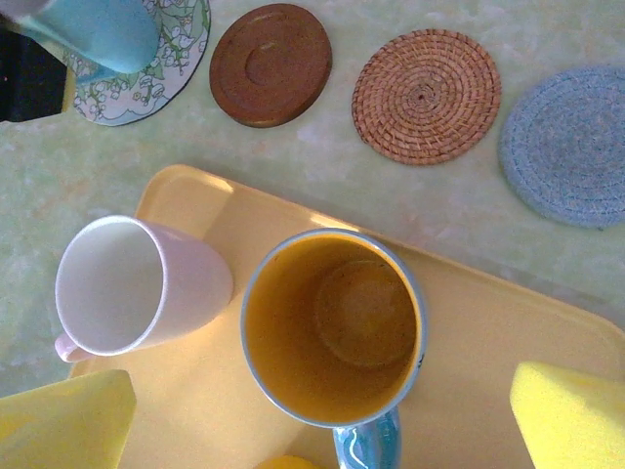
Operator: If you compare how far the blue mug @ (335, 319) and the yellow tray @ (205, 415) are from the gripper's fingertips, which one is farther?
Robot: yellow tray
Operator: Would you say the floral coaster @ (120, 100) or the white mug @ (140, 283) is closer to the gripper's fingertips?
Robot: white mug
